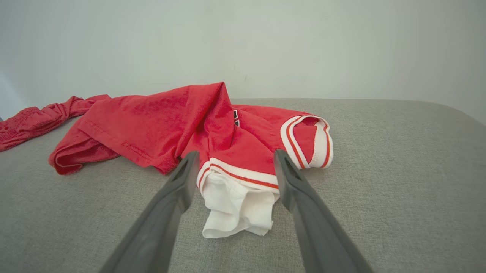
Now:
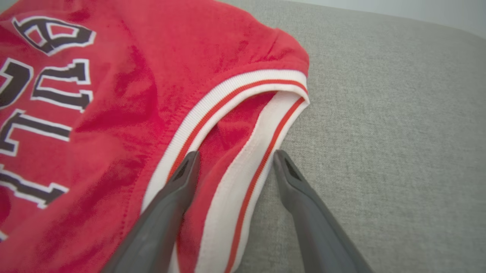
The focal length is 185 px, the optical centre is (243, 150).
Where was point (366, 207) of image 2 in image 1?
[363, 193]
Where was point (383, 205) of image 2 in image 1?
[372, 192]
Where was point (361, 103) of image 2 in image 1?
[354, 149]
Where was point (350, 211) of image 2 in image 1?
[355, 195]
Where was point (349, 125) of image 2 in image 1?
[348, 159]
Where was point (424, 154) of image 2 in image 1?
[393, 170]
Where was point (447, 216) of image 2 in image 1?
[409, 196]
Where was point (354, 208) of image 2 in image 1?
[356, 194]
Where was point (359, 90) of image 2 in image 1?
[352, 143]
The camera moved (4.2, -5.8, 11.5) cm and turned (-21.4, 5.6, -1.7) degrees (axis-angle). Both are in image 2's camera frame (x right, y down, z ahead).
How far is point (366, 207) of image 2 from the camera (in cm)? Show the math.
Same point in image 1: (363, 193)
Lens distortion: small
Without the rotation = (363, 193) rotated by (21.4, -5.6, 1.7) degrees = (337, 126)
Shift in y = 126 - 207 = -81 px
Pixels from centre = 126 - 150 = -24 px
Depth = (focal length · move down - pixels from centre · move ahead) / shift = (185 · (-5.8) - (-24) · 11.5) / (-81) = (-1073 - (-276)) / (-81) = -797 / (-81) = 9.8 cm
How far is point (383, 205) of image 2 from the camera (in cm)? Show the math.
Same point in image 1: (372, 192)
Lens distortion: small
Without the rotation = (372, 192) rotated by (21.4, -5.6, 1.7) degrees = (345, 125)
Shift in y = 125 - 205 = -80 px
Pixels from centre = 125 - 150 = -25 px
Depth = (focal length · move down - pixels from centre · move ahead) / shift = (185 · (-5.8) - (-25) · 11.5) / (-80) = (-1073 - (-287.5)) / (-80) = -785.5 / (-80) = 9.8 cm
